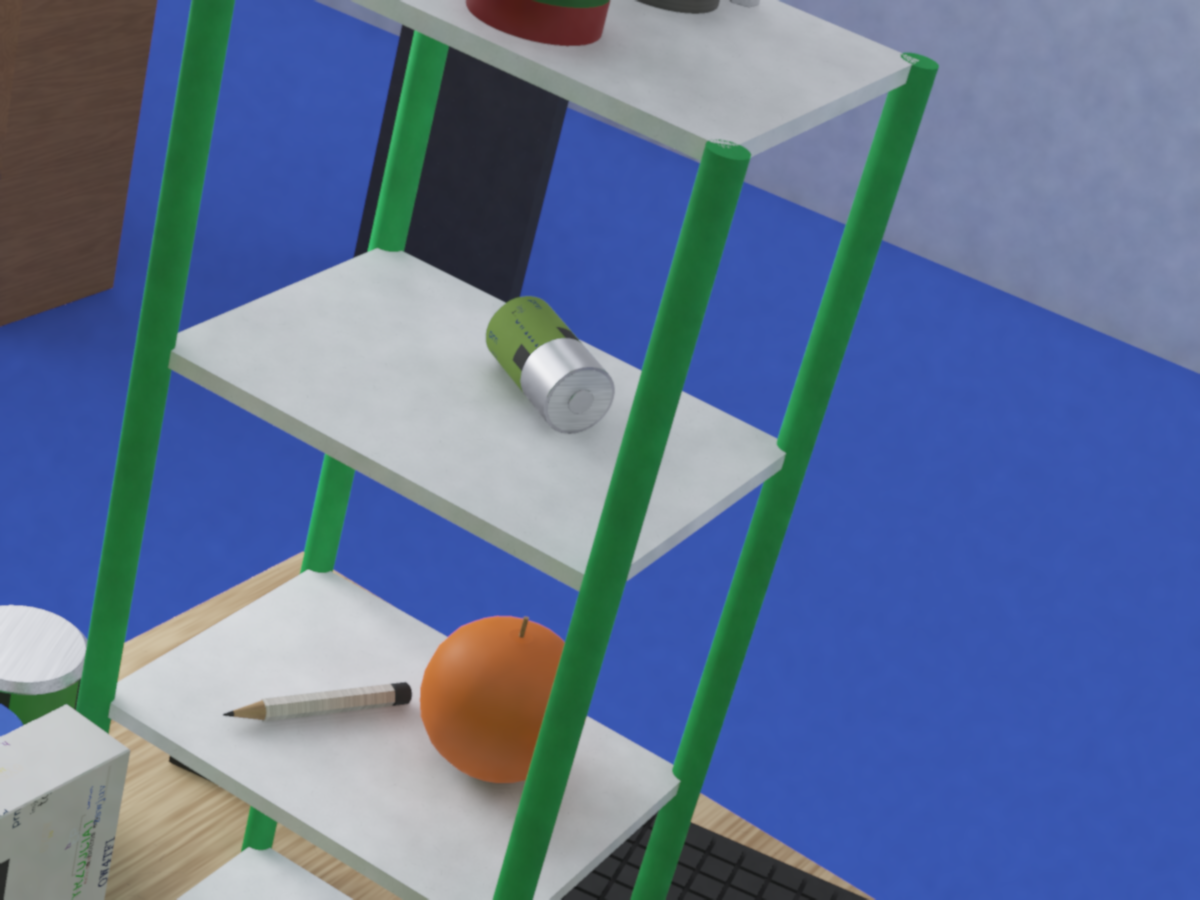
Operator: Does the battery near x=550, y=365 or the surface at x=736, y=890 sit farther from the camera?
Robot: The surface at x=736, y=890
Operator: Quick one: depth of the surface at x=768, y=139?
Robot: 84.5cm
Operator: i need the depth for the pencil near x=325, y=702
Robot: 109.1cm
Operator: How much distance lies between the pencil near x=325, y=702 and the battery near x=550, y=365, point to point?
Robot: 21.2cm
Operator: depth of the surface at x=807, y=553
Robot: 326.7cm
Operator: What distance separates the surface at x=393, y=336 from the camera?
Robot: 103.7cm
